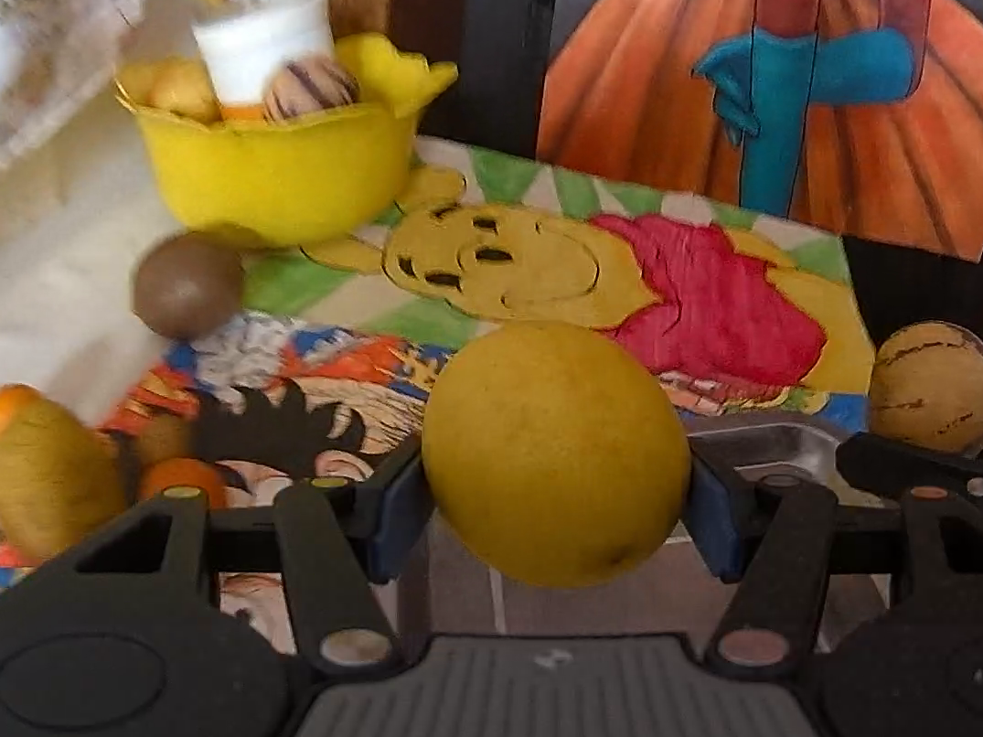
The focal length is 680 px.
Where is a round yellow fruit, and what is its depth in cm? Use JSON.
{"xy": [556, 453], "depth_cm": 11.7}
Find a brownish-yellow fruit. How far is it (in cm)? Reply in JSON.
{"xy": [53, 479], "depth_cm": 16.6}
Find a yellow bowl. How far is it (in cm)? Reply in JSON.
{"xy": [312, 177], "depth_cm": 34.8}
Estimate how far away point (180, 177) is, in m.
0.344
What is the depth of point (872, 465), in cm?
17.5
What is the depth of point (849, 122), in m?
0.701
